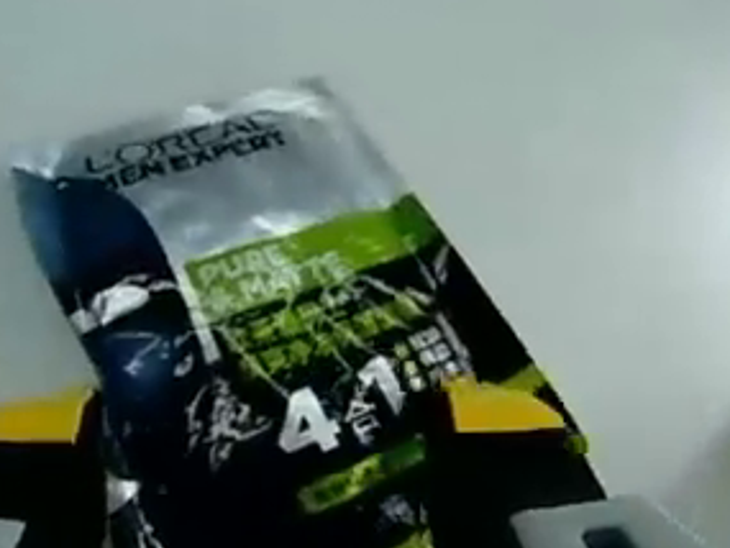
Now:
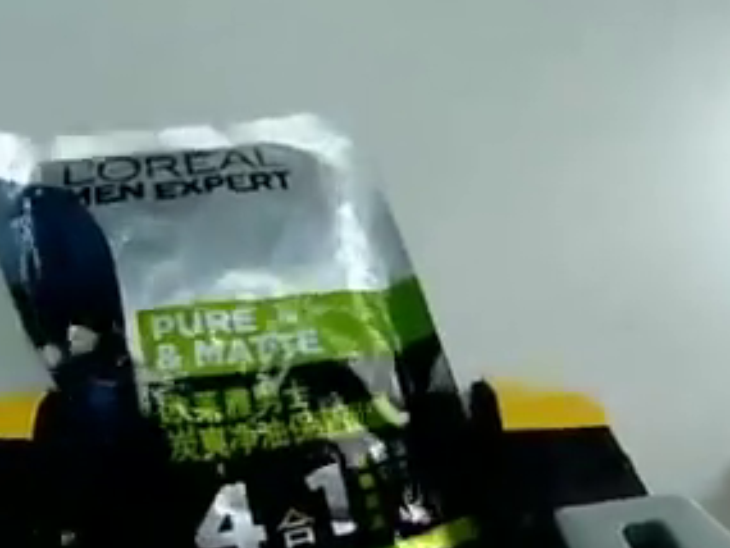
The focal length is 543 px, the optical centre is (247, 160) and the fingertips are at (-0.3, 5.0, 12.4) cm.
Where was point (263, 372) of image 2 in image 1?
[304, 294]
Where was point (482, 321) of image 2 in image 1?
[501, 274]
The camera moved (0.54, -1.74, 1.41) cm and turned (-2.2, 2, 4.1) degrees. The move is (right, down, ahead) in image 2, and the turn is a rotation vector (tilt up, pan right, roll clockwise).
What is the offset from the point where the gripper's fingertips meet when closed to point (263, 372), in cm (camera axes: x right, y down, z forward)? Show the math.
In image 1: (304, 294)
Lens distortion: too large to triangulate
Estimated depth ≈ 11.9 cm
Right of the camera ≈ 0.4 cm
Down from the camera ≈ 4.9 cm
Offset = (right, down, depth) - fingertips = (0.4, 4.9, 11.9) - (-0.3, 5.0, 12.4) = (0.7, -0.1, -0.5) cm
Would closing now pinch that exact spot? yes
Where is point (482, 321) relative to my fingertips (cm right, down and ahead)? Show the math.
In image 1: (501, 274)
Lens distortion: too large to triangulate
Estimated depth ≈ 13.2 cm
Right of the camera ≈ 6.3 cm
Down from the camera ≈ 4.3 cm
Offset = (right, down, depth) - fingertips = (6.3, 4.3, 13.2) - (-0.3, 5.0, 12.4) = (6.6, -0.7, 0.8) cm
Would closing now pinch that exact spot? no
